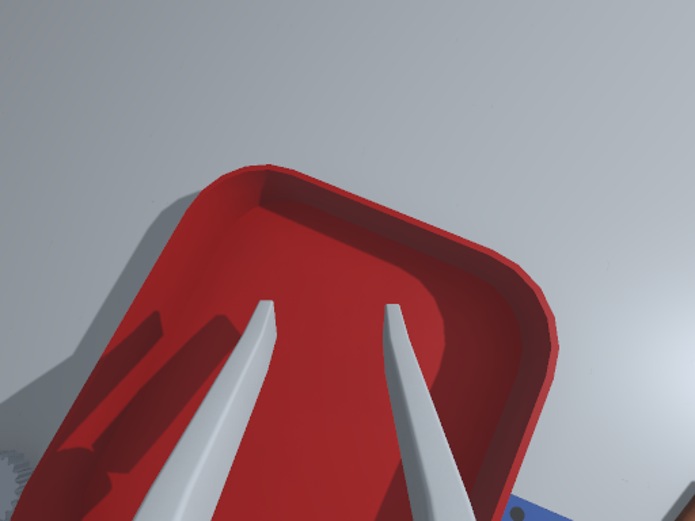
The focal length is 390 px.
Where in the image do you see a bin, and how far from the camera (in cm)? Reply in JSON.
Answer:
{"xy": [316, 365], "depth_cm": 29.2}

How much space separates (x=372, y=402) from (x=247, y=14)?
1.249 ft

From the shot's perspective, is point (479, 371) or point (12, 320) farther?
point (12, 320)

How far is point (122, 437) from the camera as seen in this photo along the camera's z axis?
298 millimetres

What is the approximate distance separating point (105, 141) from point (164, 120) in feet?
0.20

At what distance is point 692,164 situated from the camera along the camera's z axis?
294 millimetres

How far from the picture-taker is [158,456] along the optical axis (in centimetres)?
29.1

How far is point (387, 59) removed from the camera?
13.90 inches

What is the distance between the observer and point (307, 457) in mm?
277

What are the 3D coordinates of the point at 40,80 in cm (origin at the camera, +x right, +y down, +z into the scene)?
(-31.7, -18.5, 40.2)

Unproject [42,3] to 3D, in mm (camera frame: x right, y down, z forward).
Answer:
(-335, -283, 430)

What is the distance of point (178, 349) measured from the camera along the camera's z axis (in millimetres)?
309

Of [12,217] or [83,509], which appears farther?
[12,217]

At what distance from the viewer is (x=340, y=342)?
29.4cm

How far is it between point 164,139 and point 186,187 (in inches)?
2.27

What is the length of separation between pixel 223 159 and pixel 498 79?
24.9 cm

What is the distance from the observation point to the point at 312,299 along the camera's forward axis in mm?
304

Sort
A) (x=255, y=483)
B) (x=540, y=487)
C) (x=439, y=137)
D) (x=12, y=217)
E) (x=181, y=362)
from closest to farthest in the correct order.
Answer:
(x=540, y=487) → (x=255, y=483) → (x=181, y=362) → (x=439, y=137) → (x=12, y=217)
